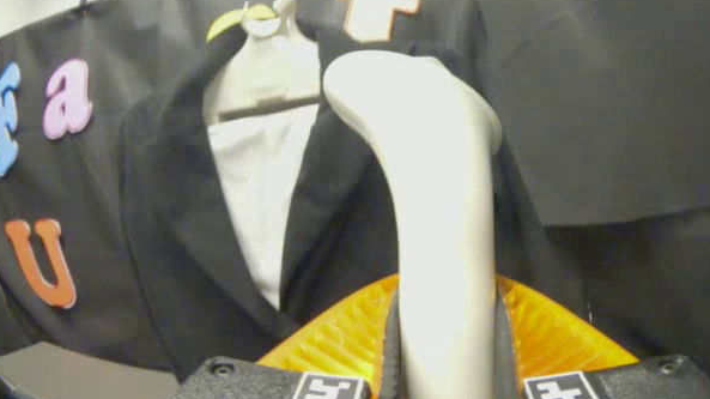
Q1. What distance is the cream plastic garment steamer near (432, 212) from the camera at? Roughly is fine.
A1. 12 cm

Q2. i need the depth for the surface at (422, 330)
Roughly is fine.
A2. 11 cm

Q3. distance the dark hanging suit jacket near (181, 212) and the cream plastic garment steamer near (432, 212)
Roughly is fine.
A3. 29 cm

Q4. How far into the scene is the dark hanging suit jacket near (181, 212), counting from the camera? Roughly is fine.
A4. 34 cm

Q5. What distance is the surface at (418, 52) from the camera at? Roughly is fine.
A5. 36 cm

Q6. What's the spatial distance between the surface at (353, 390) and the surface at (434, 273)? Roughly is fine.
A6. 5 cm

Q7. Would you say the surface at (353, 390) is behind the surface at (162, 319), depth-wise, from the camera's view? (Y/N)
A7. N

